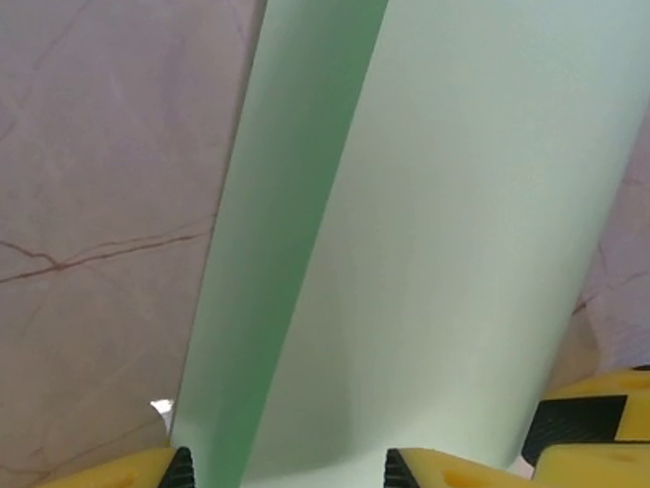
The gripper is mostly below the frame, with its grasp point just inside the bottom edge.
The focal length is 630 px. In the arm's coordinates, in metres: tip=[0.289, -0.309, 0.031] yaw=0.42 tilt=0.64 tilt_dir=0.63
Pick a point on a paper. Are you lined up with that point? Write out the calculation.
Paper: pixel (455, 174)
Going straight down, the gripper lands at: (263, 456)
Error right in the picture ≈ 0.039 m
Error up in the picture ≈ 0.040 m
Picture right, in the arm's axes = (cos(yaw), sin(yaw)) = (cos(0.42), sin(0.42)) = (0.913, 0.408)
Picture up, in the arm's axes = (-sin(yaw), cos(yaw)) = (-0.408, 0.913)
Move = error right × picture right + error up × picture up = 0.039 × (0.913, 0.408) + 0.040 × (-0.408, 0.913) = (0.019, 0.052) m
New position = tip + move = (0.289, -0.309) + (0.019, 0.052) = (0.308, -0.257) m
Distance to move = √(0.019² + 0.052²) = 0.055 m
Lined up (within 0.02 m)? 0.055 ≥ 0.02, so no
